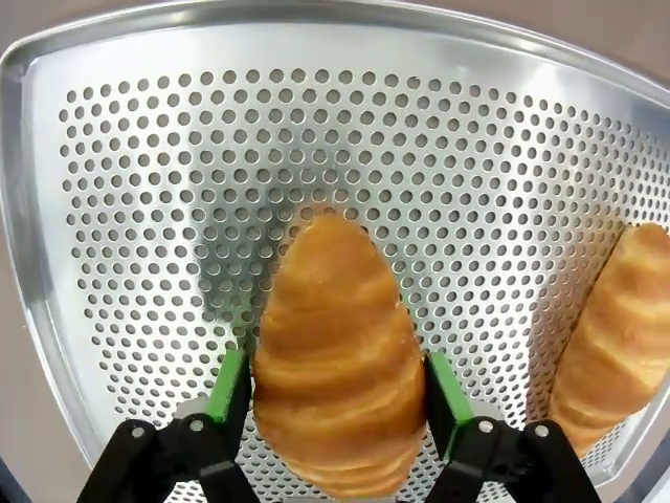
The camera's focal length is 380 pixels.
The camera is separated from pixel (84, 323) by 14.3 cm.
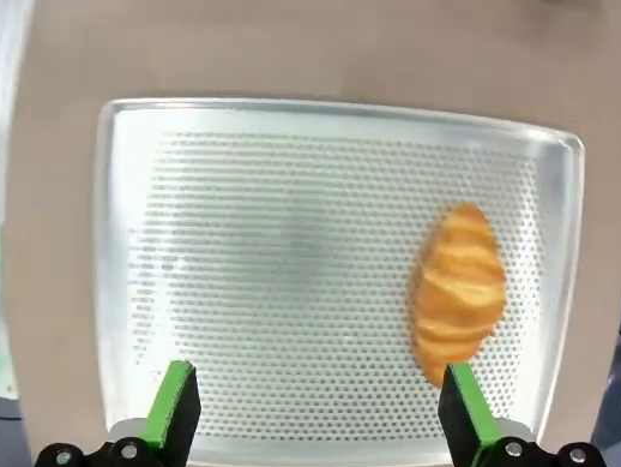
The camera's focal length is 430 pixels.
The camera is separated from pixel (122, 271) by 33.4 cm.
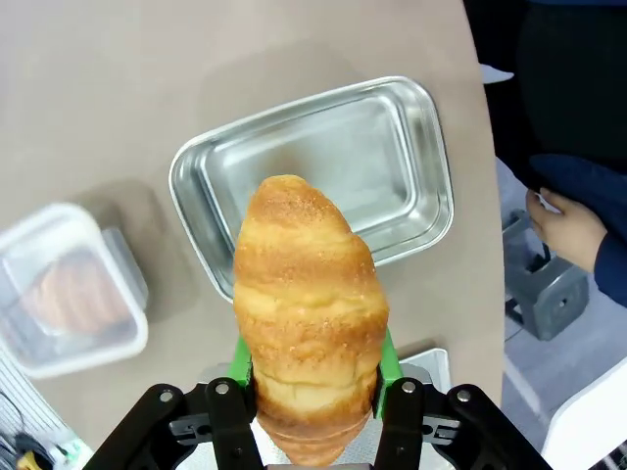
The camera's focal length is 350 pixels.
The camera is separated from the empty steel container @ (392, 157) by 28.0 cm.
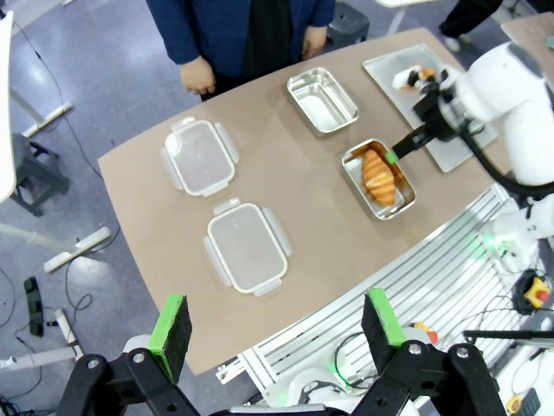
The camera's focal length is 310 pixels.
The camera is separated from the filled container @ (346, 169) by 70.7 cm.
